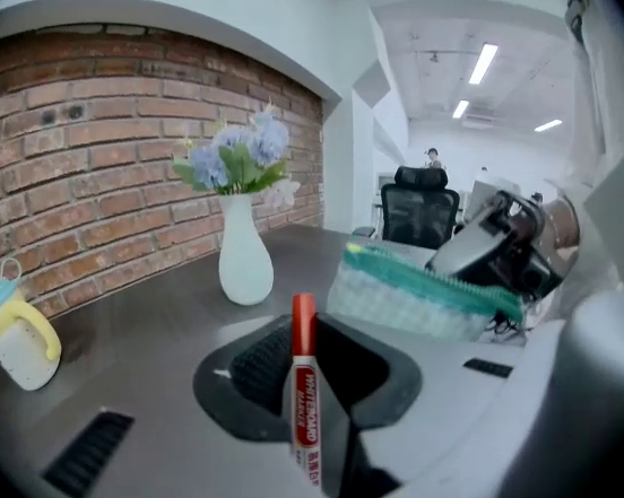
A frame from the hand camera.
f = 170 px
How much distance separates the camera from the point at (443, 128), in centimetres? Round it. 356
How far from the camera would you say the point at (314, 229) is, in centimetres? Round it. 73
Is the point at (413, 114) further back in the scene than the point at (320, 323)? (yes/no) Yes.
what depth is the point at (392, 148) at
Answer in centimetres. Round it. 242
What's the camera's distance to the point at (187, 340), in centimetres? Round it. 22
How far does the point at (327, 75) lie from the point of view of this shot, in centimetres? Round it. 58
